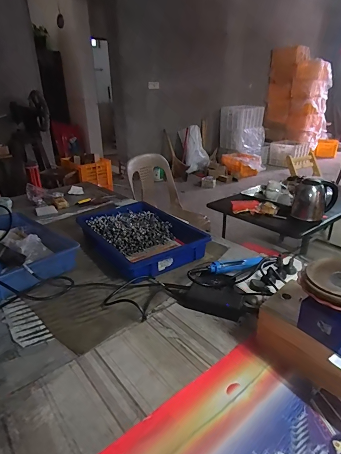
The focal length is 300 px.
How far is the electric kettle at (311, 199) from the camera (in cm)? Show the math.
Endpoints: (293, 199), (337, 199)
Actual span ≈ 21.3 cm
Span in pixels = 337 - 293 = 44 px
Distance from the camera = focal length * actual span / span in pixels = 300 * 21.3 / 44 = 145.2 cm
